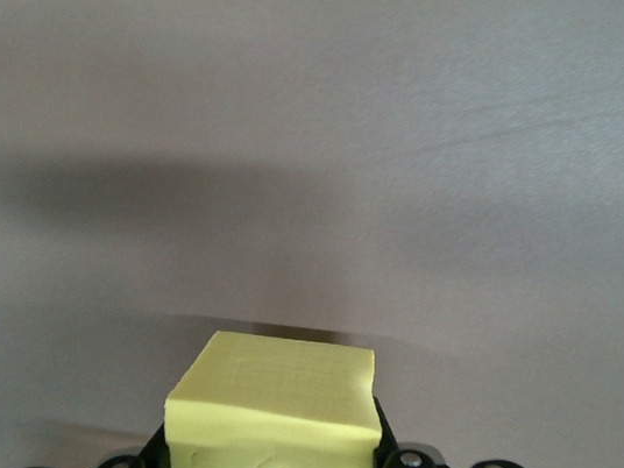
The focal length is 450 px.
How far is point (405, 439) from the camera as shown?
0.204 m

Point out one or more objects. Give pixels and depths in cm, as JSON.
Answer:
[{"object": "yellow cube", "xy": [273, 420], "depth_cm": 11.9}]

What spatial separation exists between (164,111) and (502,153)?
0.138 m

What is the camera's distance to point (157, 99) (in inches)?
7.30

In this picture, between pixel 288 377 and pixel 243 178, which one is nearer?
pixel 288 377

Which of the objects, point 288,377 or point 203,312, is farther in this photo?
point 203,312

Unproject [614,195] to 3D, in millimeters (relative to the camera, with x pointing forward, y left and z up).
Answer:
(183, -122, 16)

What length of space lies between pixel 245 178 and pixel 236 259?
0.111ft

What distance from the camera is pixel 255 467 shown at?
12.0cm

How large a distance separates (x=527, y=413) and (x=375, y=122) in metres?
0.146

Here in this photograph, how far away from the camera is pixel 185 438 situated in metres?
0.120

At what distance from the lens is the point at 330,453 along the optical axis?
11.9 centimetres

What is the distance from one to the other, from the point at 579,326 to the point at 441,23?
13.8 centimetres

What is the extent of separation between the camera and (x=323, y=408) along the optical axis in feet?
0.412

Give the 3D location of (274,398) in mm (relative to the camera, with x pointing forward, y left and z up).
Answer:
(127, 11, -47)

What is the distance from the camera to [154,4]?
181 millimetres

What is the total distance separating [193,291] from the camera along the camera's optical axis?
7.65 inches

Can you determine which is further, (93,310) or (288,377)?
(93,310)
